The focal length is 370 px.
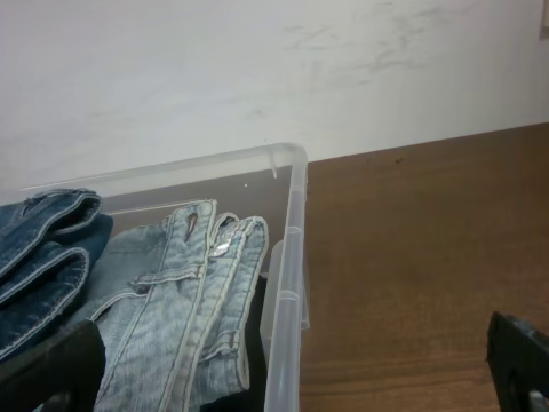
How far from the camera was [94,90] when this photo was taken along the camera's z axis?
1.922ft

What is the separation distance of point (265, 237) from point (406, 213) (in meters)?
0.227

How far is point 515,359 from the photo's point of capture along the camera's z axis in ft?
0.250

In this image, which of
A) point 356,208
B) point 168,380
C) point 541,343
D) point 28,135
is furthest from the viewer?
point 28,135

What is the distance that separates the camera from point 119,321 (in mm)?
232

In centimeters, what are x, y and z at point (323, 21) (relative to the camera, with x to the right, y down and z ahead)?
(6.8, -25.8, 51.4)

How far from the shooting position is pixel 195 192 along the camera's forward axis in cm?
35.2

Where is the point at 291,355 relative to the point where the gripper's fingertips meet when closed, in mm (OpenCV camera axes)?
(5, 22, 45)

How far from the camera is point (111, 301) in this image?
0.248m

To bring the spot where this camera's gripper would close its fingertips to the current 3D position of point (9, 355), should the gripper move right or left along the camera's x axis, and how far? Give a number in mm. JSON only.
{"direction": "left", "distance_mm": 139}

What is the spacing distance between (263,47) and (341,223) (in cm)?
28.3

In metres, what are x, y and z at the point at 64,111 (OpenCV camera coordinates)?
(-0.343, -0.155, 0.607)

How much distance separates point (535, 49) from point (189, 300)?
0.578 m

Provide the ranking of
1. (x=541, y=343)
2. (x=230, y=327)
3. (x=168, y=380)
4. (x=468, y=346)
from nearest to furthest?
(x=541, y=343), (x=168, y=380), (x=230, y=327), (x=468, y=346)

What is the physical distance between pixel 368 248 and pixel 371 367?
0.147 meters

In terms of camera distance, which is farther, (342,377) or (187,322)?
(342,377)

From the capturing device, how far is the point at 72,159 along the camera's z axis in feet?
2.136

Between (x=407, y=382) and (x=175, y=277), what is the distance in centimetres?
17.9

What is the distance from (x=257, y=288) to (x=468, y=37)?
0.483 m

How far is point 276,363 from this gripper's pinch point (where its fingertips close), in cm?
4.8

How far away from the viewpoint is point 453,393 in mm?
246

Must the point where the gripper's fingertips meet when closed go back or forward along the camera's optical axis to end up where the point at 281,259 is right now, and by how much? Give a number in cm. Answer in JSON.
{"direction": "forward", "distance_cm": 9.5}

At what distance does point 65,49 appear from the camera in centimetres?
55.6

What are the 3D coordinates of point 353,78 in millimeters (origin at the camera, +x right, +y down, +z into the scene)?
(119, -191, 551)

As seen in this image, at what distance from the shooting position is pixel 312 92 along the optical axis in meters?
0.567

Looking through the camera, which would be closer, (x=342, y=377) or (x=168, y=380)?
(x=168, y=380)

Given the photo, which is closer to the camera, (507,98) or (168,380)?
(168,380)
